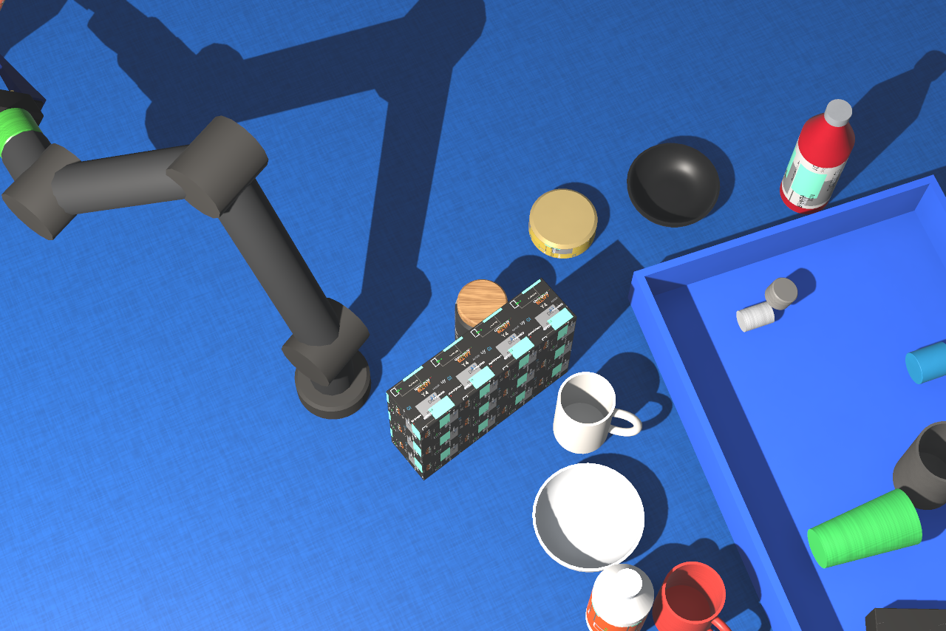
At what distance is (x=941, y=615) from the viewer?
176.4cm

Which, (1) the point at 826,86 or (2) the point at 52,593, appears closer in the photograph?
(2) the point at 52,593

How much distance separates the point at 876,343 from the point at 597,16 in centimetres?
58.0

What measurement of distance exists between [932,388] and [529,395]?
49.0 cm

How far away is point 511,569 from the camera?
1.832 metres

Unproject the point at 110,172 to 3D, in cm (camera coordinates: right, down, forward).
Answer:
(-36.2, -14.3, 158.4)

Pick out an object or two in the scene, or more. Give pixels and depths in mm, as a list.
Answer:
- bottle (619, 599): 1683 mm
- bowl (588, 517): 1854 mm

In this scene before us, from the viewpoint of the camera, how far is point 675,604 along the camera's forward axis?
1.813 m

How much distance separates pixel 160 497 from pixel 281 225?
41.6 cm

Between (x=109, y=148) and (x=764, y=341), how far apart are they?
871 millimetres

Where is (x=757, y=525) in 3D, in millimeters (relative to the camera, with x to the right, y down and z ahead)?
(333, 246, 1853)

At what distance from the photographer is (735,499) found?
70.49 inches

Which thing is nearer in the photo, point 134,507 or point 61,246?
point 134,507

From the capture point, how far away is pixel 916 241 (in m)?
2.006

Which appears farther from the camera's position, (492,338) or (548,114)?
(548,114)

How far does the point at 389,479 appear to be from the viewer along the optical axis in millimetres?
1874

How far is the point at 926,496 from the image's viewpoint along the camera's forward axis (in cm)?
182.1

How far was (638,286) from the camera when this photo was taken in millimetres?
1906
